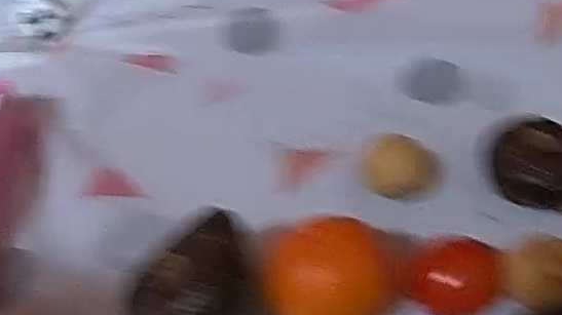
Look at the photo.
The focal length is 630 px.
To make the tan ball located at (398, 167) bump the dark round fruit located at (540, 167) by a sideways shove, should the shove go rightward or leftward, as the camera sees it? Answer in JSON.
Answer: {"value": "rightward"}
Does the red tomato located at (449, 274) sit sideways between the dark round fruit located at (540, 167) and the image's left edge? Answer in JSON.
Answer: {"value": "yes"}
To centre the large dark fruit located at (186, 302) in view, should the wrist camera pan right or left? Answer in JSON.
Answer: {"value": "left"}
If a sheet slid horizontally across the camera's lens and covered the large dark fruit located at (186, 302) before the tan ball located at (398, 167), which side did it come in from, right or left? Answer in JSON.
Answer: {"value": "left"}
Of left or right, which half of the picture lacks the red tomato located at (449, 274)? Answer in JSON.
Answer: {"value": "left"}
